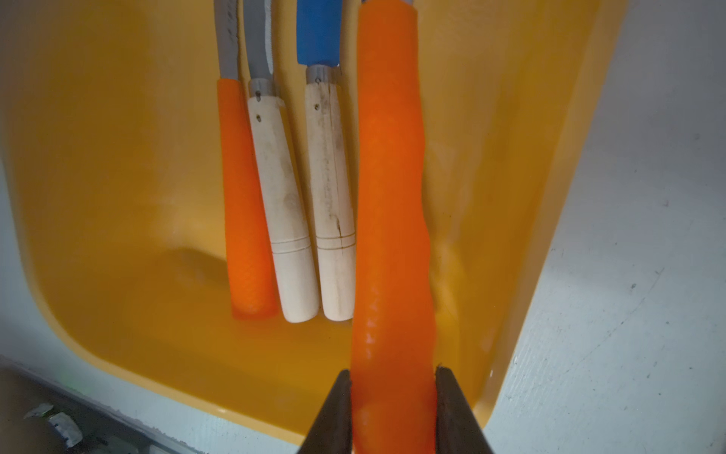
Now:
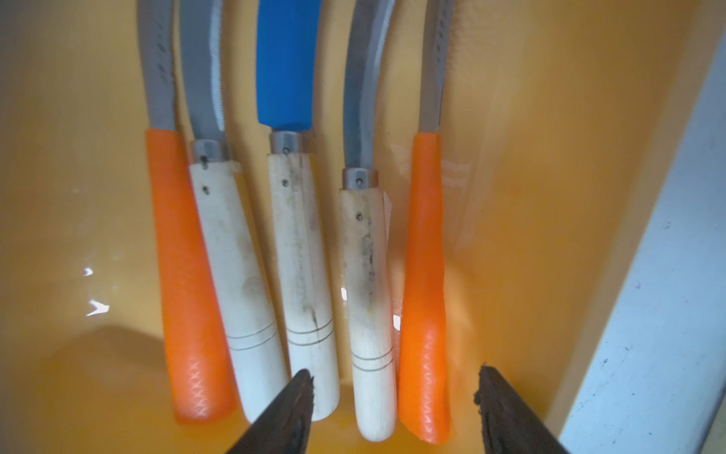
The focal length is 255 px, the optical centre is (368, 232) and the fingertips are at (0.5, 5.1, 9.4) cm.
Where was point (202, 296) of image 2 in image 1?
[254, 211]
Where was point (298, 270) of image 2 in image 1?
[326, 182]
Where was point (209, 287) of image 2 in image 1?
[259, 203]
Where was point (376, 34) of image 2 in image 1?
out of view
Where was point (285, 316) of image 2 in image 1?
[315, 224]
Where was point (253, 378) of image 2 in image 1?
[291, 279]
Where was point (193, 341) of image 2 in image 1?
[247, 249]
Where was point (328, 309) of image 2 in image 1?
[350, 222]
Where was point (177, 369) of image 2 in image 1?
[235, 272]
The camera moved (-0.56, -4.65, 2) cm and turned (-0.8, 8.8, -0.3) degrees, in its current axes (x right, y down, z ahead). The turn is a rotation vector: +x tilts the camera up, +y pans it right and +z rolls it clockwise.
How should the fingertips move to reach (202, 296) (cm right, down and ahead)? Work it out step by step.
Same point in image 1: (254, 211)
Lens distortion: small
With the camera's turn undone = (254, 211) rotated by (0.8, -8.8, 0.3) degrees = (203, 205)
Disparity in y = 205 - 296 = -91 px
Pixels from centre = 205 - 232 = -27 px
Depth = (focal length * move down - pixels from centre * move ahead) / disparity = (255 * (-4.65) - (-27) * 2) / (-91) = (-1185.75 - (-54)) / (-91) = -1131.75 / (-91) = 12.4 cm
Right of the camera ~ -8.1 cm
Down from the camera ~ 2.9 cm
From the fingertips = (right, down, depth) - fingertips = (-8.1, 2.9, 12.4) - (0.5, 5.1, 9.4) = (-8.6, -2.2, 3.0) cm
Would closing now pinch that exact spot? no
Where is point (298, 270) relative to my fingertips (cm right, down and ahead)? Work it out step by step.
Same point in image 1: (326, 182)
Lens distortion: small
With the camera's turn undone = (326, 182) rotated by (0.8, -8.8, 0.3) degrees = (284, 176)
Disparity in y = 176 - 270 = -94 px
Pixels from centre = 176 - 232 = -56 px
Depth = (focal length * move down - pixels from centre * move ahead) / disparity = (255 * (-4.65) - (-56) * 2) / (-94) = (-1185.75 - (-112)) / (-94) = -1073.75 / (-94) = 11.4 cm
Right of the camera = (x - centre x) * depth / focal length = (298 - 368) * 11.4 / 255 = -3.1 cm
Down from the camera = (y - centre y) * depth / focal length = (270 - 232) * 11.4 / 255 = 1.7 cm
From the fingertips = (right, down, depth) - fingertips = (-3.1, 1.7, 11.4) - (0.5, 5.1, 9.4) = (-3.6, -3.4, 2.0) cm
Would closing now pinch that exact spot? no
